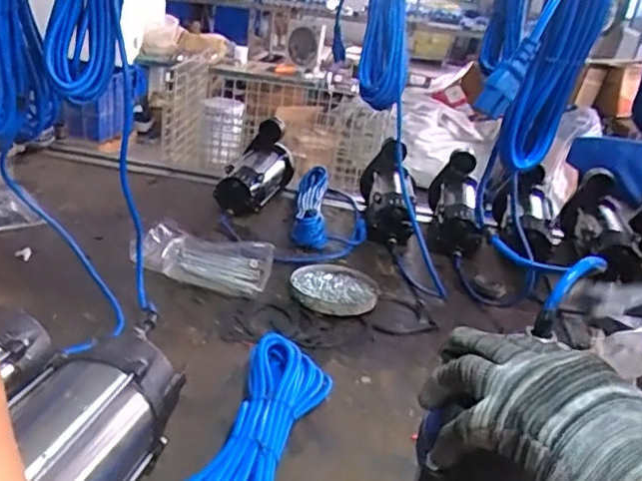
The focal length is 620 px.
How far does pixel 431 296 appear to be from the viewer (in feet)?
3.308

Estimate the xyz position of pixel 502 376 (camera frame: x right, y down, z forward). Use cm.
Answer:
(10.7, 8.1, 37.8)

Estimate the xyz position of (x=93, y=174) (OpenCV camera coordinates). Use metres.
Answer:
(-0.490, -0.143, 1.314)

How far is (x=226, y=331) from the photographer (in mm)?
886

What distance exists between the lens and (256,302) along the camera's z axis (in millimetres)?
959

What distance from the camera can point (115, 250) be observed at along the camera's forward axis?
106.9cm

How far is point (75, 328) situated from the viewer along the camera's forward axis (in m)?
0.858

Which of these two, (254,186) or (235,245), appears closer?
(235,245)

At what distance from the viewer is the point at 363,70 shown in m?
0.902

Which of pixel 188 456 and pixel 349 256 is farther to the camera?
pixel 349 256

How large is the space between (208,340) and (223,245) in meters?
0.243

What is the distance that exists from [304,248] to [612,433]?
0.856m

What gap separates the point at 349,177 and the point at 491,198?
1.744 m

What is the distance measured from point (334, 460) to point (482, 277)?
49.3 centimetres

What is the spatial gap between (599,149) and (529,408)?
1.441 m

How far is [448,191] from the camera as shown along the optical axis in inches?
53.34

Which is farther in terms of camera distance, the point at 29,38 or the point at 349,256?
the point at 349,256

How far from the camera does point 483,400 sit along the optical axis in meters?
0.375

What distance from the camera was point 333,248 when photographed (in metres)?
1.183

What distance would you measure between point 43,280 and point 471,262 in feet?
2.451

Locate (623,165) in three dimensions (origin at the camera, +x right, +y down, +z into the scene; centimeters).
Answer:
(78.4, -19.6, 167.6)

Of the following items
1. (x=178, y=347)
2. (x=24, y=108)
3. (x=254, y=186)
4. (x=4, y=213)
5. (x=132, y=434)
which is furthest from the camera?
(x=254, y=186)

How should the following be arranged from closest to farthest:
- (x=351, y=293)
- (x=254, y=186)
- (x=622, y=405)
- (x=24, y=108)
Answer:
(x=622, y=405) → (x=24, y=108) → (x=351, y=293) → (x=254, y=186)
